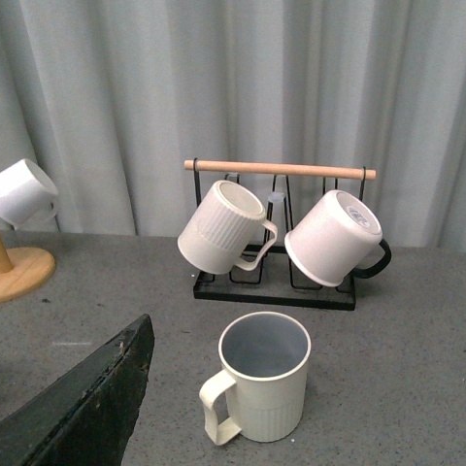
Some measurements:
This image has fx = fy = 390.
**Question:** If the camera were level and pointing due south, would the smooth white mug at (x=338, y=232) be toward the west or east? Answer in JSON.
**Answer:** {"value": "west"}

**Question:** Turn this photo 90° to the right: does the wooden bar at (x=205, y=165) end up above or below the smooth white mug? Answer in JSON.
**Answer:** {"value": "above"}

